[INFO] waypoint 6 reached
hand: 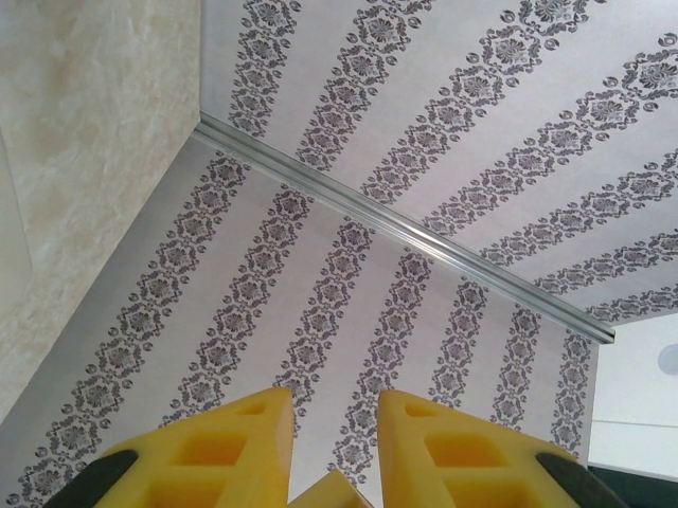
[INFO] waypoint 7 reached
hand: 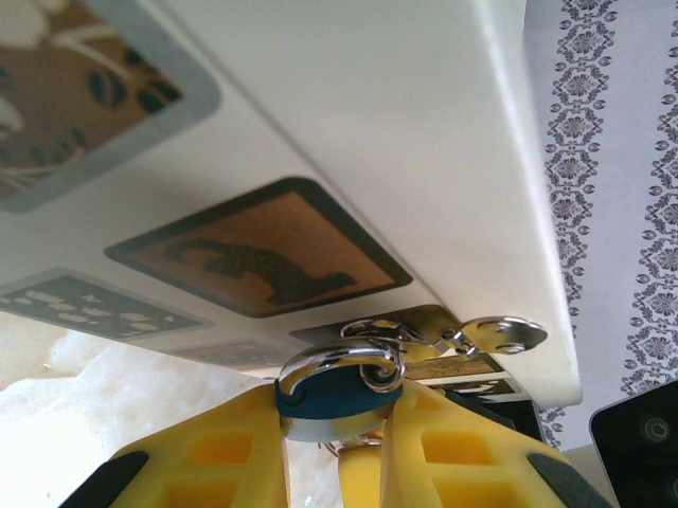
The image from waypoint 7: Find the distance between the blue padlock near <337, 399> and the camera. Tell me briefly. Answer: 7.7 cm or so.
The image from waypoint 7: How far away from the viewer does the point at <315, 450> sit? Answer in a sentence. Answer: I'd estimate 26.6 cm.
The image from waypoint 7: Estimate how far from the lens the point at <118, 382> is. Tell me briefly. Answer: About 15.4 cm from the camera.
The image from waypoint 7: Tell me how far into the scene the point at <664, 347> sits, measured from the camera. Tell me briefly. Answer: Maybe 54.7 cm.
